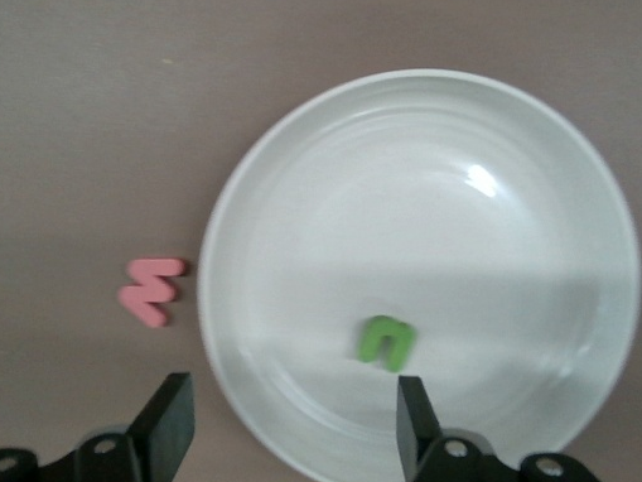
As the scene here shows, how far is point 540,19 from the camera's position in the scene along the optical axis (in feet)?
0.744

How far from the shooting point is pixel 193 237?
0.792 ft

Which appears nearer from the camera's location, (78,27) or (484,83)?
(484,83)

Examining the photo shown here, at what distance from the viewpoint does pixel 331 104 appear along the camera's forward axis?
0.211m

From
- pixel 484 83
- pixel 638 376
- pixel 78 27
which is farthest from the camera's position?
pixel 638 376

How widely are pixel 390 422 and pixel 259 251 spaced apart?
0.108 metres

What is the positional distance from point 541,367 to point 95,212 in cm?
23.3

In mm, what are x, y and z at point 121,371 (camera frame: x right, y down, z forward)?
(-101, 66, 250)

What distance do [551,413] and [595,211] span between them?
3.92 inches

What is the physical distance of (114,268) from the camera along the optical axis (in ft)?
0.798

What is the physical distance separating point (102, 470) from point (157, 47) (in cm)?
18.9

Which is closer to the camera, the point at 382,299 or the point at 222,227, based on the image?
the point at 222,227

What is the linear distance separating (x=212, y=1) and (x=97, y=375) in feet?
0.633

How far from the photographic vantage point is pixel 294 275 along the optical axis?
0.237 metres

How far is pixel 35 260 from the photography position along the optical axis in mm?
243

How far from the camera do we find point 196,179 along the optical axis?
237 millimetres

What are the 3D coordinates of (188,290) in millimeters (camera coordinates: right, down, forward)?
(-66, 25, 245)

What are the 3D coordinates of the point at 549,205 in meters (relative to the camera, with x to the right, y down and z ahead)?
(0.108, -0.017, 0.228)

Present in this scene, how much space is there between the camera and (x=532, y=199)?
0.229 m

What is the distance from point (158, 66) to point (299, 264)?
11.6 cm

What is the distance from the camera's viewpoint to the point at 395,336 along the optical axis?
237 millimetres

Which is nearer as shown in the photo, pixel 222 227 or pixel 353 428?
pixel 222 227

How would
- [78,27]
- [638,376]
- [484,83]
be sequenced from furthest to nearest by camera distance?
[638,376] > [78,27] > [484,83]
